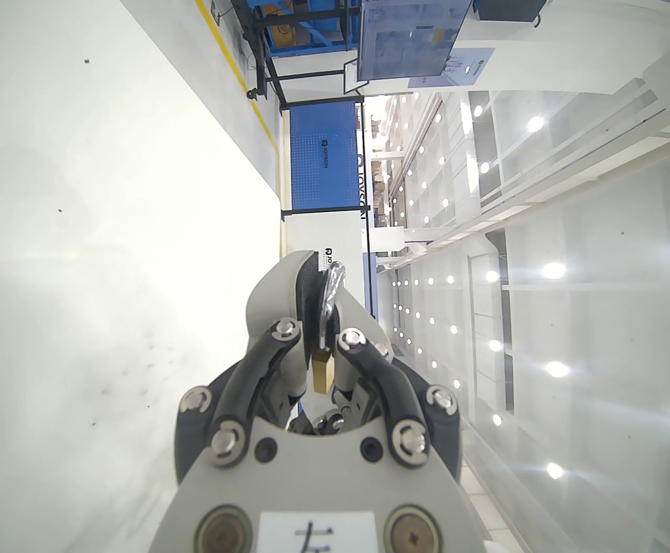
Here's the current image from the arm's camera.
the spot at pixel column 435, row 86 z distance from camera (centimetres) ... 320
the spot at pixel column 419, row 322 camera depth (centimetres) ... 745
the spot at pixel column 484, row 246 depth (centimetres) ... 613
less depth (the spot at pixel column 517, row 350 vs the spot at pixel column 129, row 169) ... spot at pixel column 129, row 169
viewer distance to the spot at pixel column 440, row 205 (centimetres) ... 661
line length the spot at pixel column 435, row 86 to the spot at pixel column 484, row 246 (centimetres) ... 424
